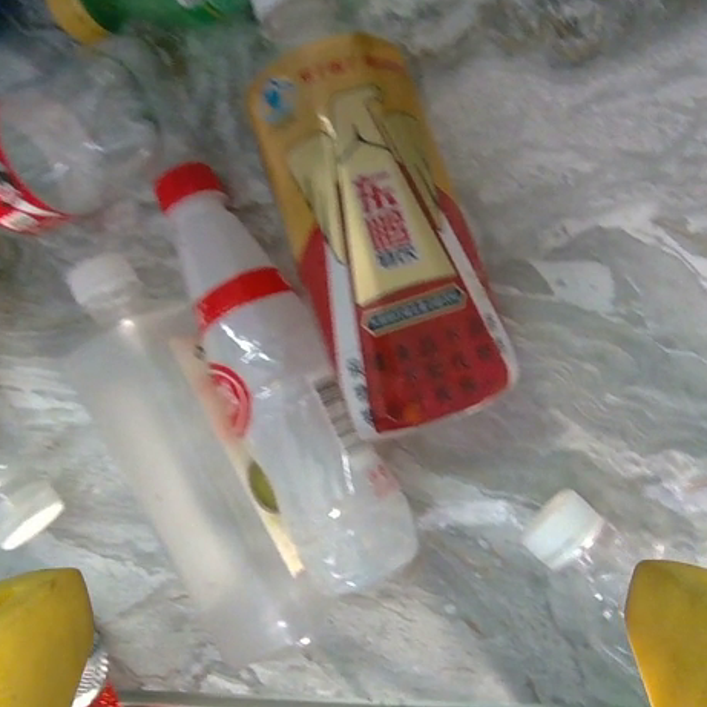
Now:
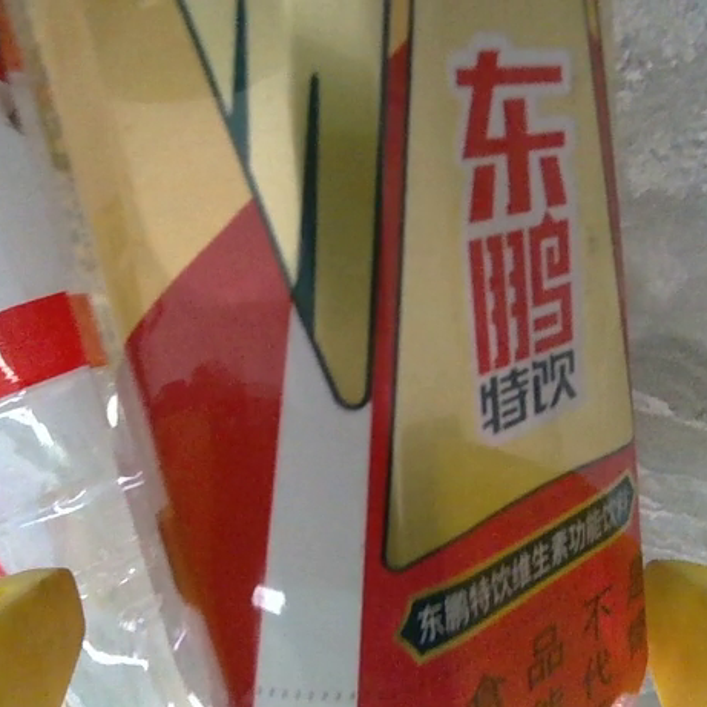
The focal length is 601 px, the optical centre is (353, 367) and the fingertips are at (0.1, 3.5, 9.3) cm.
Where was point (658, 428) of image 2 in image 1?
[517, 301]
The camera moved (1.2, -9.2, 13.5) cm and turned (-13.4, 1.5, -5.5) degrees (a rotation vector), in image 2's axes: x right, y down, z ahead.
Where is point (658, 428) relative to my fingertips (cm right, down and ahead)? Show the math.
Match in image 1: (517, 301)
Lens distortion: small
Without the rotation = (517, 301) rotated by (13.4, -1.5, 5.5) degrees = (521, 170)
Disparity in y = 170 - 428 = -258 px
Pixels from centre = 170 - 367 = -197 px
Depth = (focal length * move down - pixels from centre * move ahead) / disparity = (601 * (-9.2) - (-197) * 13.5) / (-258) = (-5529.2 - (-2659.5)) / (-258) = -2869.7 / (-258) = 11.1 cm
Right of the camera = (x - centre x) * depth / focal length = (658 - 353) * 11.1 / 601 = 5.6 cm
Down from the camera = (y - centre y) * depth / focal length = (428 - 367) * 11.1 / 601 = 1.1 cm
Offset = (right, down, depth) - fingertips = (5.6, 1.1, 11.1) - (0.1, 3.5, 9.3) = (5.5, -2.4, 1.8) cm
If I closed now, would that point be between the fingertips? no
